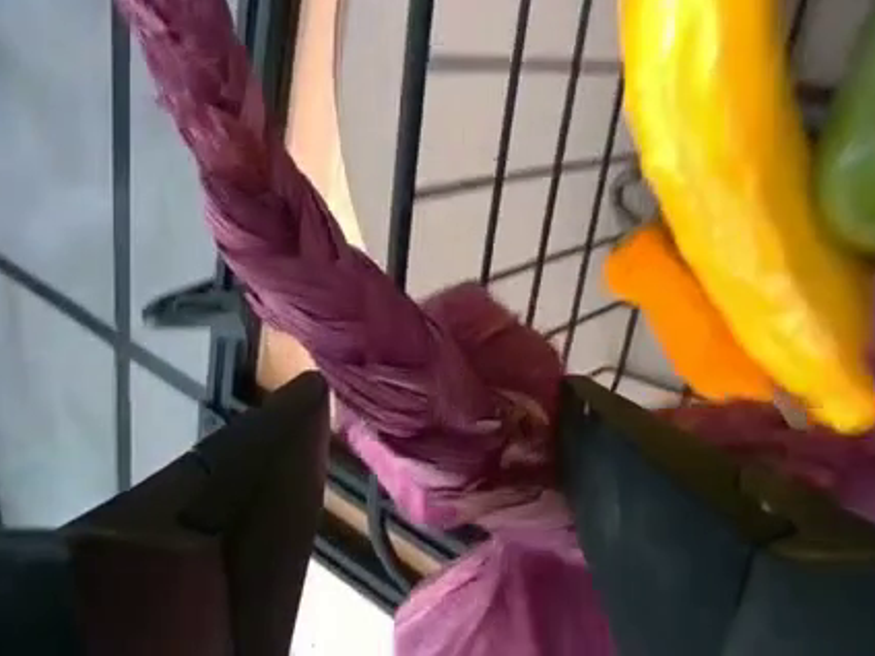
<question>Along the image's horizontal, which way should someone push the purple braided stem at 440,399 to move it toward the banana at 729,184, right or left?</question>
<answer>Right.</answer>
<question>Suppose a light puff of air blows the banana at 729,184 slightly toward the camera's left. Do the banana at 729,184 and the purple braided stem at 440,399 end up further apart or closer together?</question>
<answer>Closer together.</answer>
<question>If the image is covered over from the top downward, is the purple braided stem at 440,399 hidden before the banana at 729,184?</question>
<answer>No.</answer>
